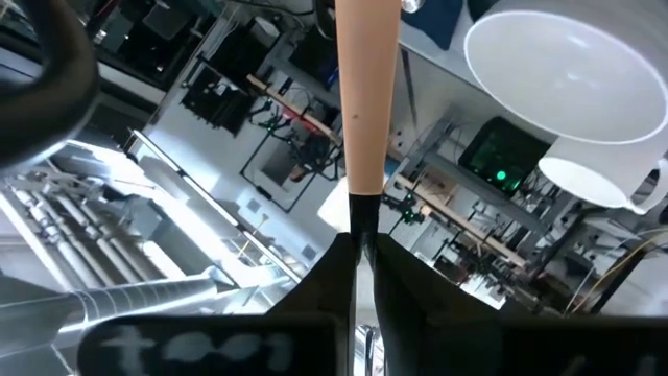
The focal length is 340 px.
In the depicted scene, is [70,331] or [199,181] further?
[199,181]

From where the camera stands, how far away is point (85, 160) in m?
4.359

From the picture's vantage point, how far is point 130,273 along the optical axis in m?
3.064

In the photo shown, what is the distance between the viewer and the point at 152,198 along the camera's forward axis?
13.876 feet

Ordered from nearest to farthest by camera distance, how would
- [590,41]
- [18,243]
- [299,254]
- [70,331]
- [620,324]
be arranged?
[620,324] → [590,41] → [70,331] → [18,243] → [299,254]

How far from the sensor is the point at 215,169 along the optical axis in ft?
15.217

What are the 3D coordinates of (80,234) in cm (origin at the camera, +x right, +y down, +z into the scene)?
(-248.7, 42.0, 325.9)

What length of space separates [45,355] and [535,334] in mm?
2497

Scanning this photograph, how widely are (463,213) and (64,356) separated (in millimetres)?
3267

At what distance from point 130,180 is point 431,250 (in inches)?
154.12

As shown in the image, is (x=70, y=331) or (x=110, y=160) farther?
(x=110, y=160)

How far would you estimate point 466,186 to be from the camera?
2985 millimetres

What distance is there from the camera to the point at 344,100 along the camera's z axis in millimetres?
82

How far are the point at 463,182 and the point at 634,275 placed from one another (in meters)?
1.925

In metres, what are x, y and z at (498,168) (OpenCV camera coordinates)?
(1.386, -0.194, 2.877)

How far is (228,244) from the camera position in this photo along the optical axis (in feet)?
13.466

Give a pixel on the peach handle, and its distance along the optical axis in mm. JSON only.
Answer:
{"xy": [367, 94], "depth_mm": 80}

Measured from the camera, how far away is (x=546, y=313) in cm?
283.3
